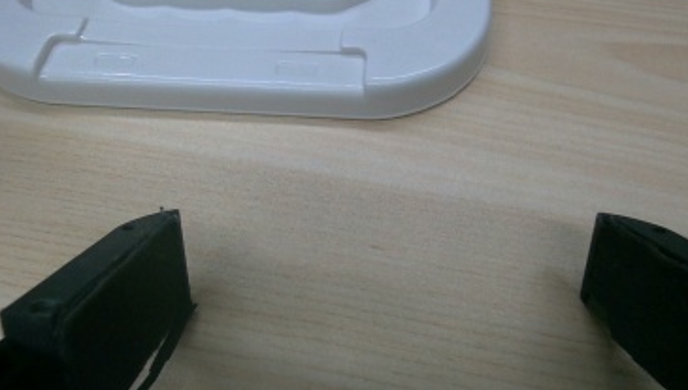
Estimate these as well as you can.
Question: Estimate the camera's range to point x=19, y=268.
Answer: Around 10.2 cm

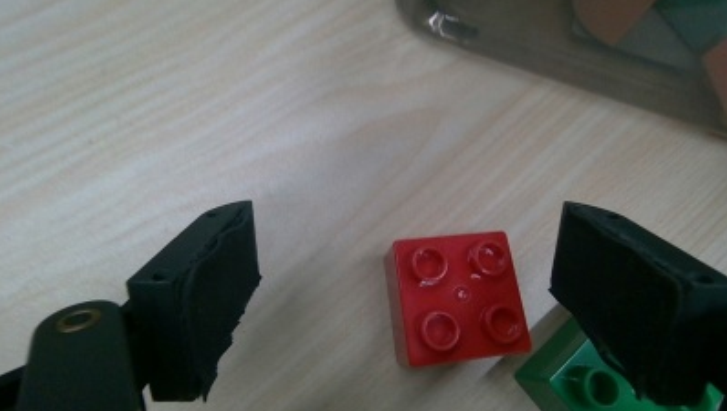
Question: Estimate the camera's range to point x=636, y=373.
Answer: Around 7.0 cm

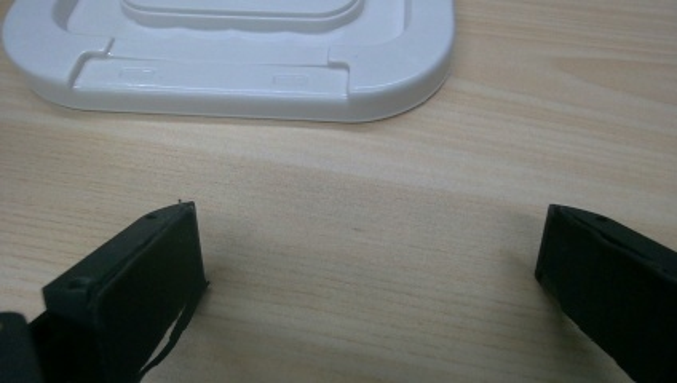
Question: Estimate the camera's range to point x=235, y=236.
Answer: Around 10.3 cm

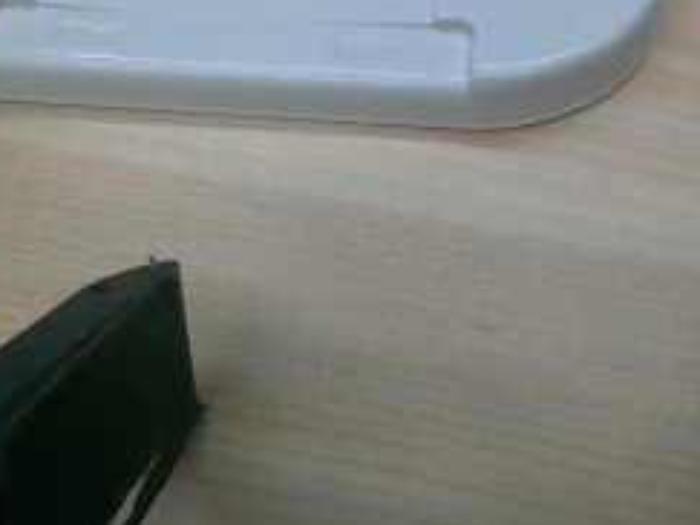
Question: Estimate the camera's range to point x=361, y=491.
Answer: Around 9.3 cm

